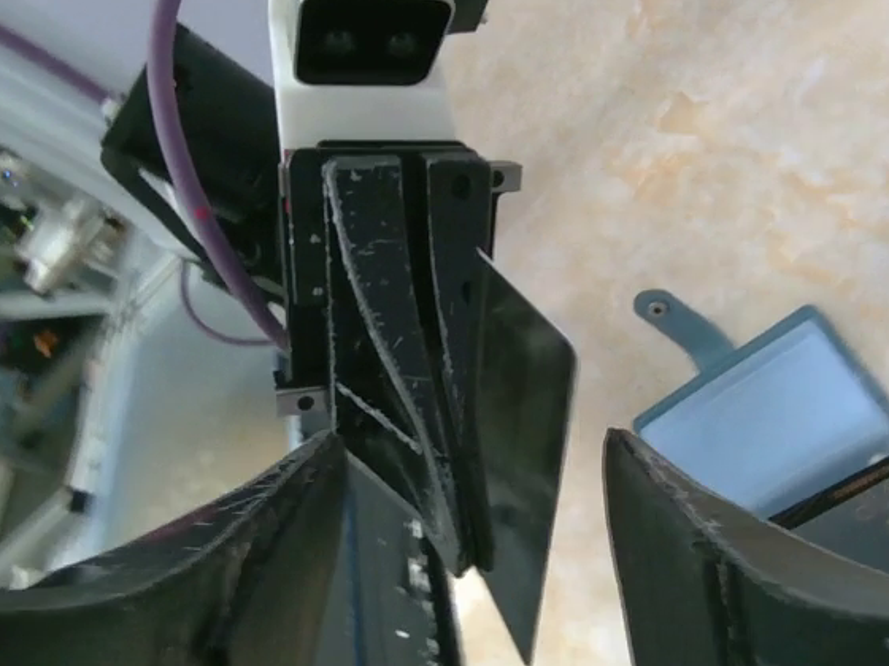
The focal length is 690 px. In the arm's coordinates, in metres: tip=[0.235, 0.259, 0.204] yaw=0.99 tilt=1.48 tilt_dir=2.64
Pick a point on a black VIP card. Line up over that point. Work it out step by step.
Black VIP card: at (869, 519)
Going straight down, the gripper lands at: (555, 488)
Gap right in the picture ≈ 0.044 m
Gap up in the picture ≈ 0.022 m (as if seen from straight overhead; perspective puts the point's pixel below the landing spot)
Picture right, in the arm's axes = (cos(yaw), sin(yaw)) = (cos(0.99), sin(0.99)) = (0.549, 0.836)
Picture up, in the arm's axes = (-sin(yaw), cos(yaw)) = (-0.836, 0.549)
Move = gap right × picture right + gap up × picture up = 0.044 × (0.549, 0.836) + 0.022 × (-0.836, 0.549) = (0.006, 0.049) m
New position = tip + move = (0.235, 0.259) + (0.006, 0.049) = (0.241, 0.308) m
Distance to move = √(0.006² + 0.049²) = 0.049 m
Lined up before the move (within 0.02 m)? 0.049 ≥ 0.02, so no
